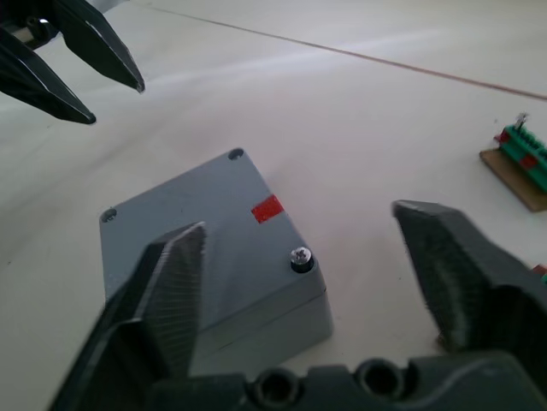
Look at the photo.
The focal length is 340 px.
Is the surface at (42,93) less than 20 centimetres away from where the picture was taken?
yes
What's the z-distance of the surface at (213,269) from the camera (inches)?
Around 4.3 inches.
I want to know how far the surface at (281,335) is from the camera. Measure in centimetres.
I'd estimate 11.9 centimetres.
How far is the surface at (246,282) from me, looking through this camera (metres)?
Estimated at 0.104 metres.
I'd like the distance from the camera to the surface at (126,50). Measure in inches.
The depth is 6.1 inches.
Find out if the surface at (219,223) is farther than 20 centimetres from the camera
no
